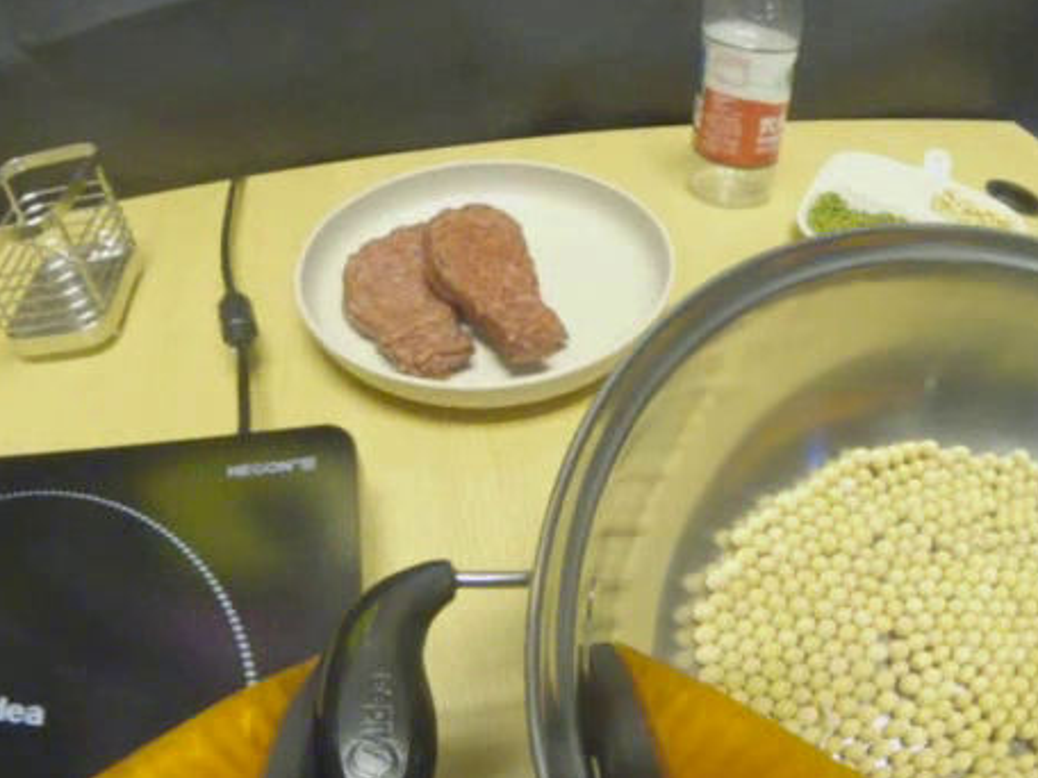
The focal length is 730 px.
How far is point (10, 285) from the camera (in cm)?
38.0
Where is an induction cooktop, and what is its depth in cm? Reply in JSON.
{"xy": [42, 594], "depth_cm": 21.7}
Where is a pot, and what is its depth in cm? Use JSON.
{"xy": [970, 340], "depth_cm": 20.4}
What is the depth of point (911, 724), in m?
0.15
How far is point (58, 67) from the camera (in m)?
0.45
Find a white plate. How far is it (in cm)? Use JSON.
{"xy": [597, 237], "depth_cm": 42.0}
